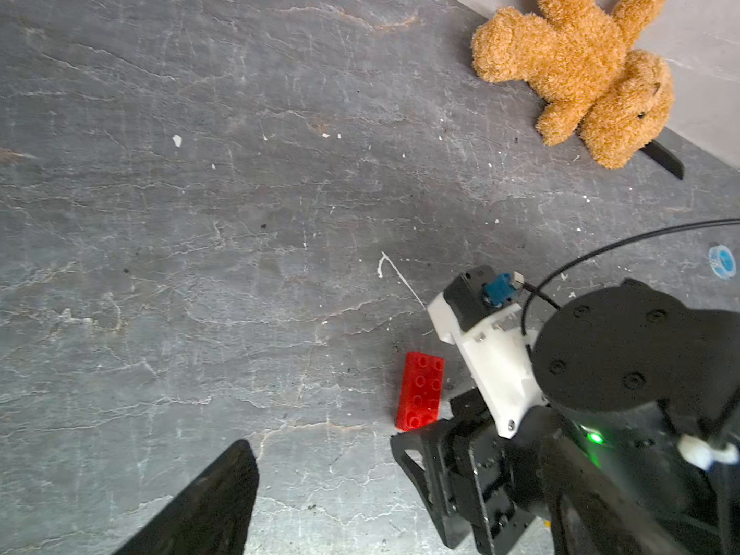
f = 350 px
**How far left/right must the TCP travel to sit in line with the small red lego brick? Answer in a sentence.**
Relative to the jaws, the side-to-side position of the small red lego brick is 22 millimetres to the right.

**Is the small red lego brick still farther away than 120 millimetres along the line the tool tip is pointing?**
Yes

